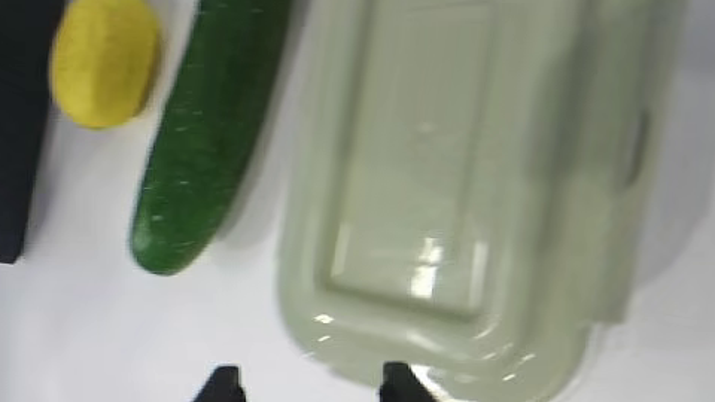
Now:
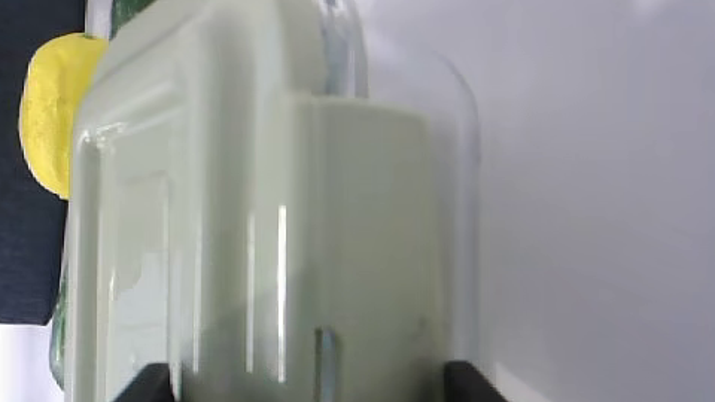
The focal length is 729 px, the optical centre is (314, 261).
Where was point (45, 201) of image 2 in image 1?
[30, 143]
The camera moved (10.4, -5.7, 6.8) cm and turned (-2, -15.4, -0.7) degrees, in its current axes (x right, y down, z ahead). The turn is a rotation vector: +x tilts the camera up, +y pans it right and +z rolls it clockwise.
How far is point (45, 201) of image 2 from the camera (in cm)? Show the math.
Match in image 1: (30, 143)
Lens distortion: small
Without the rotation = (30, 143) rotated by (2, 15.4, 0.7) degrees = (239, 123)
Disparity in x = 239 − 45 = 194 px
Pixels from centre = 239 − 314 = -75 px
Depth = (focal length × move right − pixels from centre × move ahead) / disparity = (729 × 10.4 − (-75) × 6.8) / 194 = (7581.6 − (-510)) / 194 = 8091.6 / 194 = 41.7 cm
